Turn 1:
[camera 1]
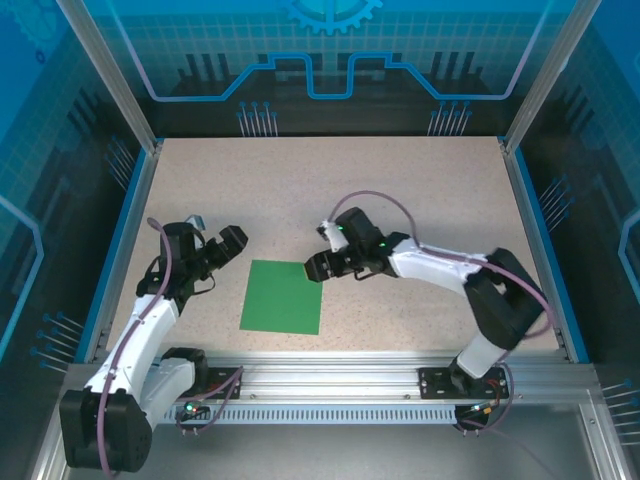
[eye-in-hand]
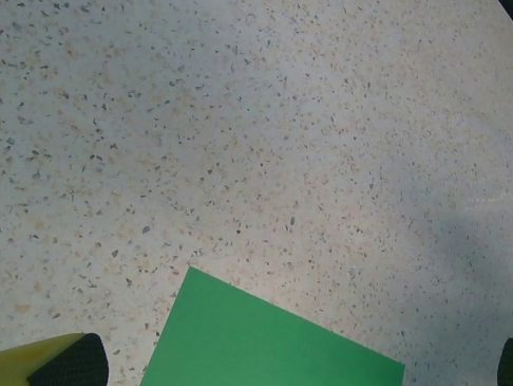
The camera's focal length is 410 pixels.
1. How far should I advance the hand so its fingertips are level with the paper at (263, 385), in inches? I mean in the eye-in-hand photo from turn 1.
roughly 3.8 inches
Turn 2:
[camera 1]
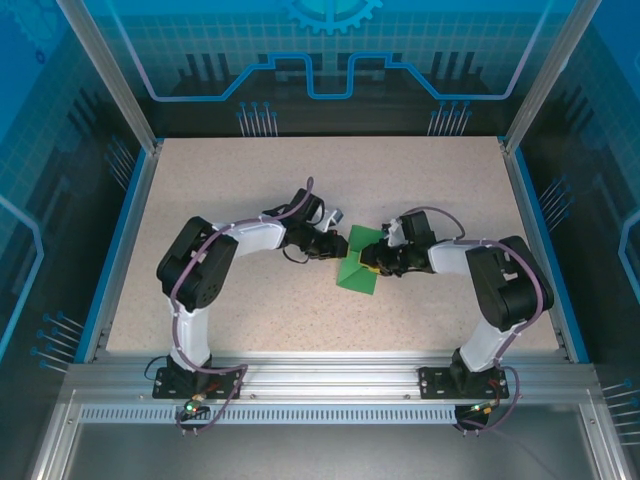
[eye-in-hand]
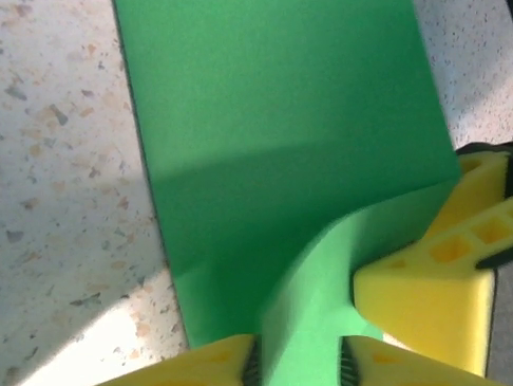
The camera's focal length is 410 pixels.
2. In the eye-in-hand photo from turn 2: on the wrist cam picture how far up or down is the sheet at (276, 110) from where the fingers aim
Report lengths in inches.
1.6 inches up
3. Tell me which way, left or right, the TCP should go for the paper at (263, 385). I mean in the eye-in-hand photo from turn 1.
left
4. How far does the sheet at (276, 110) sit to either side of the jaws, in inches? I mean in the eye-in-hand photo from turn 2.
0.3 inches to the left
